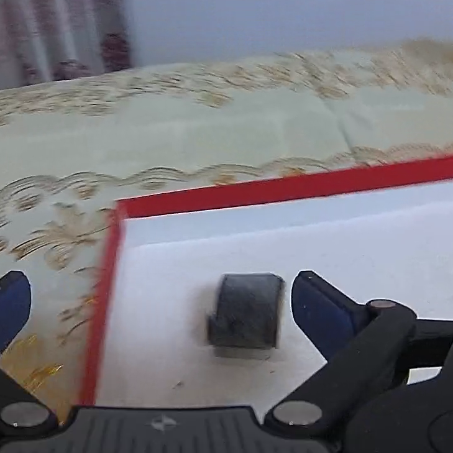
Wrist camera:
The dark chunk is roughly 3cm across.
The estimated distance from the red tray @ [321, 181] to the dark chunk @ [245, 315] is 11cm.
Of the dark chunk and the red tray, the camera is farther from the red tray.
